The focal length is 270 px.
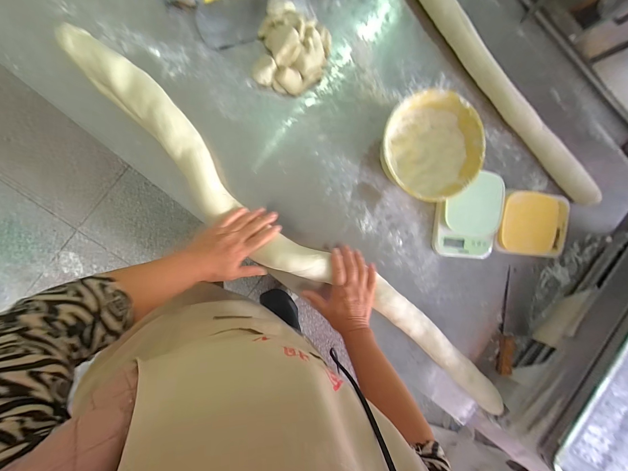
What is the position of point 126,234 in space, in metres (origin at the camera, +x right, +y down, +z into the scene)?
(-0.847, -0.002, 1.220)

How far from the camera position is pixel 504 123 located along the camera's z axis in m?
0.64

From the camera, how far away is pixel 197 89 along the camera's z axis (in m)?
0.53

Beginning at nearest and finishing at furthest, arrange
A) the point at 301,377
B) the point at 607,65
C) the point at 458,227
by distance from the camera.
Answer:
the point at 301,377
the point at 458,227
the point at 607,65

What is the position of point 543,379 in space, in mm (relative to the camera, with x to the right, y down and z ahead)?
(554, 349, 653)

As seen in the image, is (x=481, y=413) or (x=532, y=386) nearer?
(x=532, y=386)

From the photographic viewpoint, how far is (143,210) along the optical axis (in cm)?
122.4

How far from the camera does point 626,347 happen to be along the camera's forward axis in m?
0.60

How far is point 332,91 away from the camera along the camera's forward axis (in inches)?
22.56

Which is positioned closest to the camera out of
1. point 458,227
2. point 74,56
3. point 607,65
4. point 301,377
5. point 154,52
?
point 301,377

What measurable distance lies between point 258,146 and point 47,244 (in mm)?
1231

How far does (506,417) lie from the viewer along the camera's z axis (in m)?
0.65

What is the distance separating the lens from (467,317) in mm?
660

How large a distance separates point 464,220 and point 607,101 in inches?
81.56

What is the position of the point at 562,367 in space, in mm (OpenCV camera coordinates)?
(600, 317, 652)

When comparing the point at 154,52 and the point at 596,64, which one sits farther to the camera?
the point at 596,64

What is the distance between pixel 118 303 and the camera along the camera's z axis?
340 millimetres

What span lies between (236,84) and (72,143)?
1.08 meters

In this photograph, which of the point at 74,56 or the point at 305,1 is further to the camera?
the point at 305,1

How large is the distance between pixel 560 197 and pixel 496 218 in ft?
0.65

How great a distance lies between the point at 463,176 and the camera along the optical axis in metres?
0.55

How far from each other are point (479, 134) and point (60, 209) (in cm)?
156.4

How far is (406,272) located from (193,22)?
668mm
